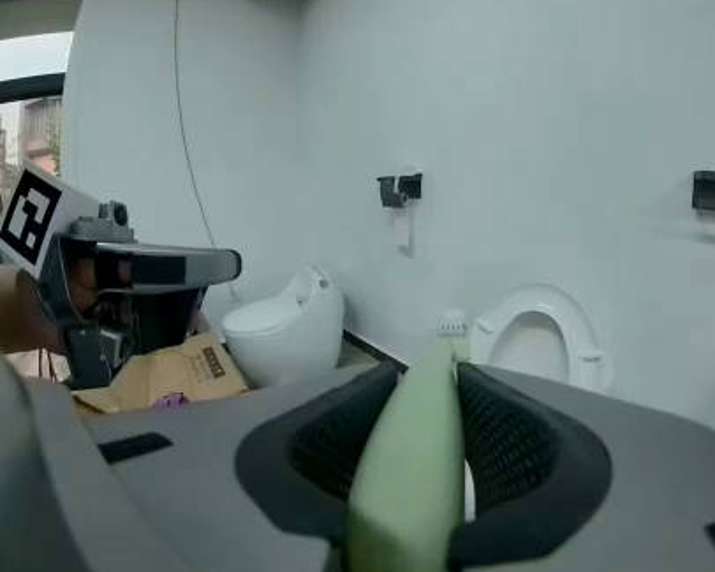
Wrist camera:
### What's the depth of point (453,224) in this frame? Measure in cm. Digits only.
98.5

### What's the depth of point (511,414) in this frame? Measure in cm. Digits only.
7.2

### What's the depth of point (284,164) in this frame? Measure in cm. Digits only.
183.6

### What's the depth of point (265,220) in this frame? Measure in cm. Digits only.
187.3

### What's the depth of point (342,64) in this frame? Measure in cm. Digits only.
123.0

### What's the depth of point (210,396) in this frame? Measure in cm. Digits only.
85.3

